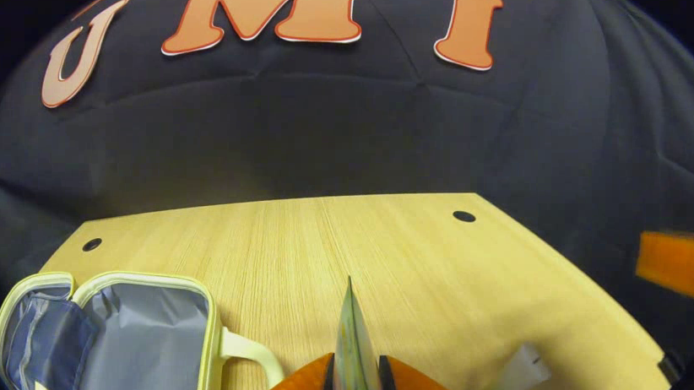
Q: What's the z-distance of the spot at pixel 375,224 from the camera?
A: Looks like 51.0 cm.
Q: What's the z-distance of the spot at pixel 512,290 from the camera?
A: Close to 33.1 cm.
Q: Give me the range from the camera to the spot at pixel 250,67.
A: Around 43.2 cm.
